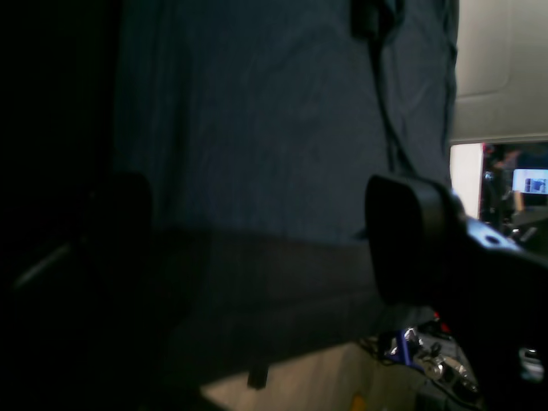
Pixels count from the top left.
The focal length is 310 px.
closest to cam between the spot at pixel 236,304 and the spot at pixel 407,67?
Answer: the spot at pixel 236,304
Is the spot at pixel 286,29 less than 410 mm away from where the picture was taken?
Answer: yes
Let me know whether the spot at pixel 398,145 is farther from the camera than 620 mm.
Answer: no
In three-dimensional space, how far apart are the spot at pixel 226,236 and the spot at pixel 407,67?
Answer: 334 mm
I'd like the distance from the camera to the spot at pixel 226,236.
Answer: 163 mm
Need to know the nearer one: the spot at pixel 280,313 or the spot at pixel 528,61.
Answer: the spot at pixel 280,313
